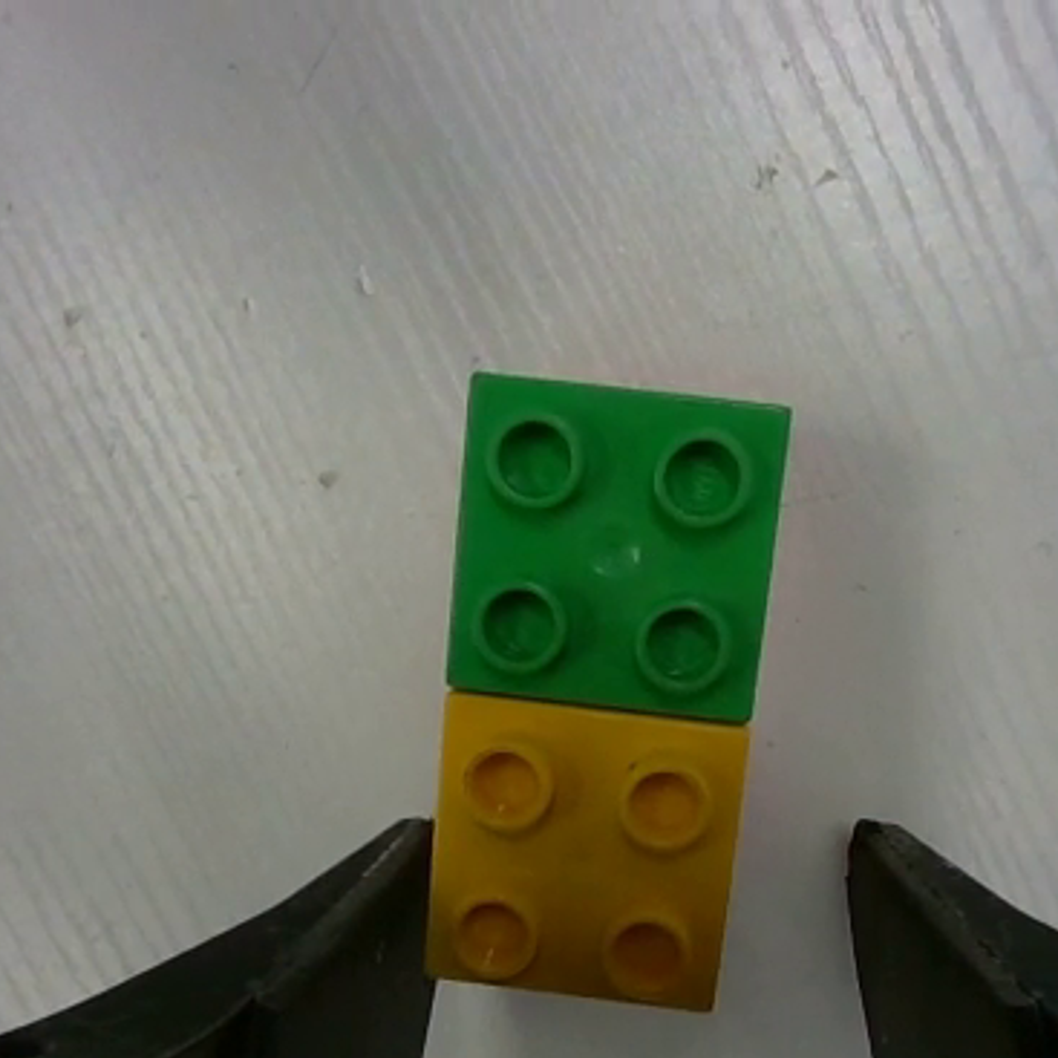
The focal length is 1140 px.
Q1. How far off is the yellow brick at x=583, y=837 from whoever took this picture? Reply in plain English.
A1. From where the picture was taken, the yellow brick at x=583, y=837 is about 11.8cm away.

Q2. Can you estimate how wide the yellow brick at x=583, y=837 actually is? Reply in plain English.
A2. For the yellow brick at x=583, y=837, the width is 3.1cm.

Q3. If I drew a straight line from the small green studded plastic brick at x=615, y=505 to the yellow brick at x=583, y=837, how long would it be? Reply in plain English.
A3. The small green studded plastic brick at x=615, y=505 and the yellow brick at x=583, y=837 are 3.4cm apart.

